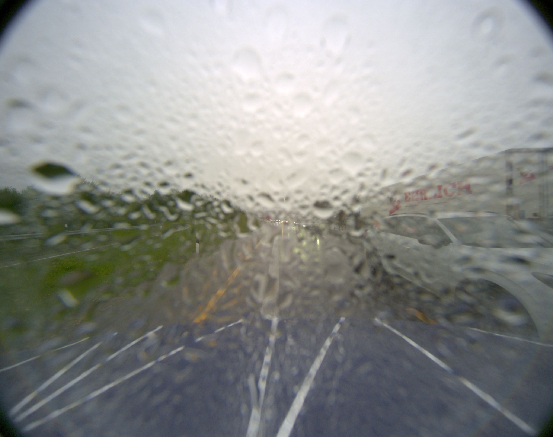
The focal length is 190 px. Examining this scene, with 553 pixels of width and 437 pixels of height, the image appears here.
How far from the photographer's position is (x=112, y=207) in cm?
2875

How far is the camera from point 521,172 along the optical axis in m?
7.00

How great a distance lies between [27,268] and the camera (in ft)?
21.1

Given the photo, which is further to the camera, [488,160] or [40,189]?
[40,189]

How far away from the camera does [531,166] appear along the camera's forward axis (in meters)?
6.71

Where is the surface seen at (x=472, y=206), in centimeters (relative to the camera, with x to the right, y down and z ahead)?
(886, -64, 881)

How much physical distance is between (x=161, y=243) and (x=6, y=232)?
12.6m

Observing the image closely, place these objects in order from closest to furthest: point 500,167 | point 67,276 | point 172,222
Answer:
point 67,276, point 500,167, point 172,222

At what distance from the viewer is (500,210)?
7687 millimetres

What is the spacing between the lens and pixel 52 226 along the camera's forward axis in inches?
754

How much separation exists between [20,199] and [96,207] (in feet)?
23.3

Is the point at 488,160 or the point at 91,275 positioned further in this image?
the point at 488,160

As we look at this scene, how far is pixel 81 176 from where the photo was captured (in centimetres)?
2548

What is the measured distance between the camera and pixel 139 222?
128 ft

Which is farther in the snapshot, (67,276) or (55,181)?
(55,181)

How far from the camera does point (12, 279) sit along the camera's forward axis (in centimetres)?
559

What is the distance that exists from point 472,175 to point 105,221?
3580 cm

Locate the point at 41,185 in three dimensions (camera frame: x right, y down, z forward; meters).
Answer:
(-26.80, -4.03, 22.04)

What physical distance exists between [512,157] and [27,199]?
110 ft

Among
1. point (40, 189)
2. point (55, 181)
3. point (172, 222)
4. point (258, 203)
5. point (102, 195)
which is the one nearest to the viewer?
point (40, 189)

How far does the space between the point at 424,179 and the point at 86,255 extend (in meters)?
18.5

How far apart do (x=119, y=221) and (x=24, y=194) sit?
1460cm

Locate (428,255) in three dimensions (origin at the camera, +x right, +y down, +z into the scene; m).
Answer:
(2.45, 0.56, 3.15)
